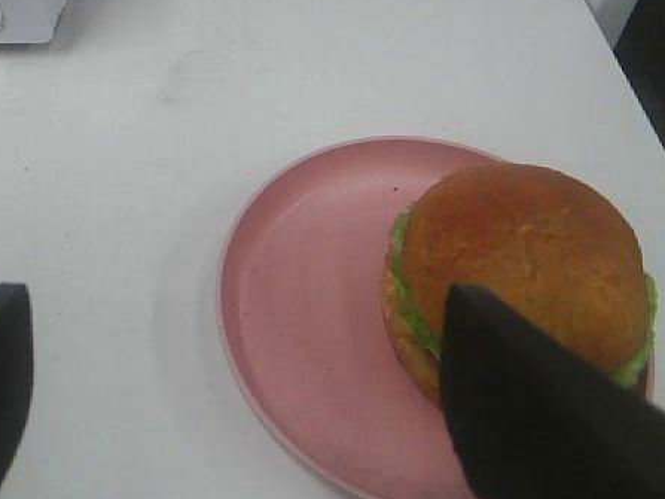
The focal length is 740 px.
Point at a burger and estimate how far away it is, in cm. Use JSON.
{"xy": [519, 274], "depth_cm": 29.3}
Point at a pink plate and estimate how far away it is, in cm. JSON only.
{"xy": [307, 303], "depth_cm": 39.0}
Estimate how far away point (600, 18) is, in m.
0.565
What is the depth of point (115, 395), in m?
0.366
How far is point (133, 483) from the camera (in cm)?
33.9
